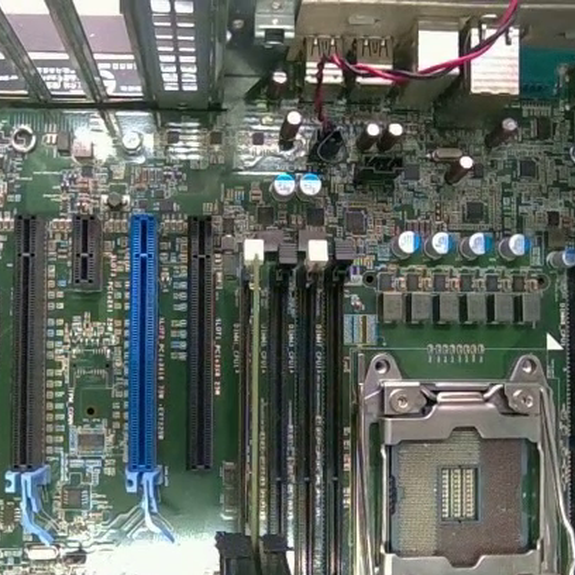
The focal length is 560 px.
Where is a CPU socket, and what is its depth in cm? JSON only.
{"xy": [462, 527], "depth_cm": 20.2}
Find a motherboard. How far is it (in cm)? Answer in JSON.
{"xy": [134, 334], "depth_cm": 19.7}
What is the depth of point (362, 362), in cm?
20.5
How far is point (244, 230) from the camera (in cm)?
20.5
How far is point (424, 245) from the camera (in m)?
0.206
